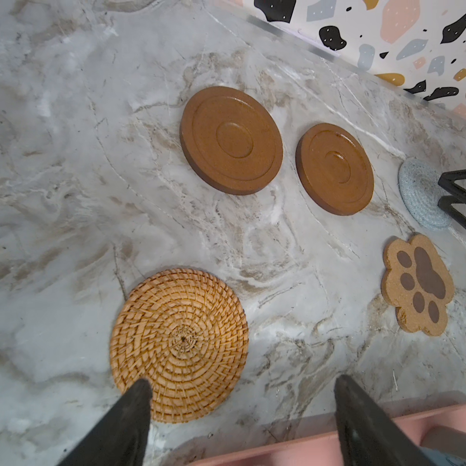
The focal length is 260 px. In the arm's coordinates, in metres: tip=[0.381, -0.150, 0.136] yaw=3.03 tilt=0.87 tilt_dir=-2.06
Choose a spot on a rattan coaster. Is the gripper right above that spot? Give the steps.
Rattan coaster: pixel (179, 343)
Where the gripper would land: (180, 362)
Gap right in the picture ~ -0.001 m
Gap up in the picture ~ 0.013 m
Picture right, in the arm's axes = (cos(yaw), sin(yaw)) = (cos(3.03), sin(3.03)) = (-0.994, 0.111)
Picture up, in the arm's axes = (-sin(yaw), cos(yaw)) = (-0.111, -0.994)
Move = gap right * picture right + gap up * picture up = -0.001 * (-0.994, 0.111) + 0.013 * (-0.111, -0.994) = (0.000, -0.013) m
Goal = tip + move = (0.381, -0.150) + (0.000, -0.013) = (0.381, -0.163) m
Length of the move = sqrt(0.000**2 + (-0.013)**2) = 0.013 m
Lined up (within 0.02 m)? 0.013 < 0.02, so yes
